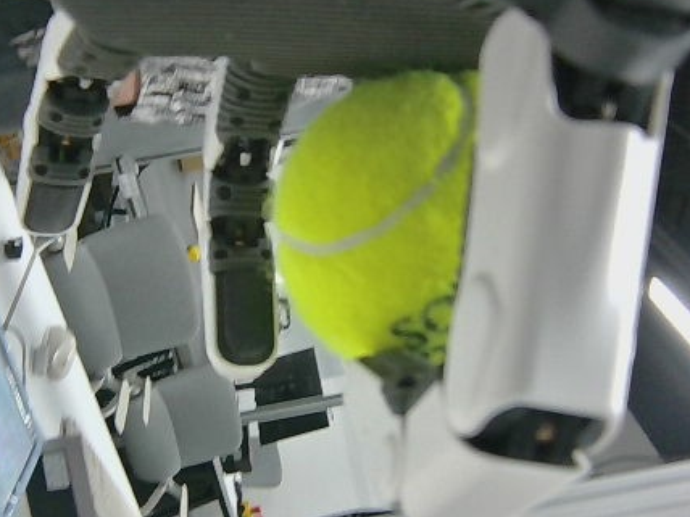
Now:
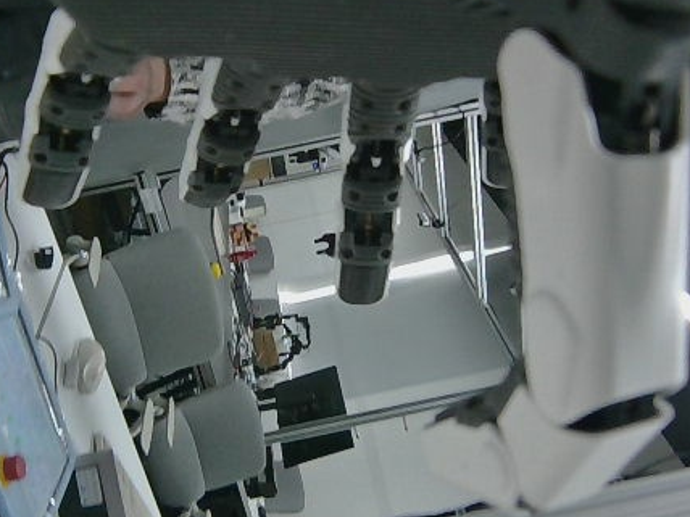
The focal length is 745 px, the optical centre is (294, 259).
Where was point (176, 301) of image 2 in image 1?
[151, 285]
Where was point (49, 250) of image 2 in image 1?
[18, 241]
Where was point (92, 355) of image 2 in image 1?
[62, 342]
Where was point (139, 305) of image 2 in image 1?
[115, 288]
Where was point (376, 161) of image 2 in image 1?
moved
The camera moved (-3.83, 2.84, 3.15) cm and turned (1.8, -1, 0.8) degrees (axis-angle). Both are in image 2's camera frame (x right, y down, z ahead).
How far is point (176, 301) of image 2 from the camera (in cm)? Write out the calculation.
Match in image 1: (151, 285)
Lens distortion: small
Corrected for the turn = (151, 285) rotated by (-1.8, 1, -0.8) degrees = (165, 310)
Disparity in x = 165 − 176 = -11 px
Pixels from centre = 165 − 294 = -129 px
Depth = (focal length × move right − pixels from centre × move ahead) ÷ disparity = (745 × (-3.83) − (-129) × 3.15) ÷ (-11) = (-2853.35 − (-406.35)) ÷ (-11) = -2447 ÷ (-11) = 222.5 cm
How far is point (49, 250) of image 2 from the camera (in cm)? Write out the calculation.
Match in image 1: (18, 241)
Lens distortion: small
Corrected for the turn = (18, 241) rotated by (-1.8, 1, -0.8) degrees = (33, 268)
Disparity in y = 268 − 250 = 18 px
Pixels from centre = 268 − 259 = 9 px
Depth = (focal length × move down − pixels from centre × move ahead) ÷ disparity = (745 × 2.84 − 9 × 3.15) ÷ 18 = (2115.8 − 28.35) ÷ 18 = 2087.45 ÷ 18 = 116.0 cm
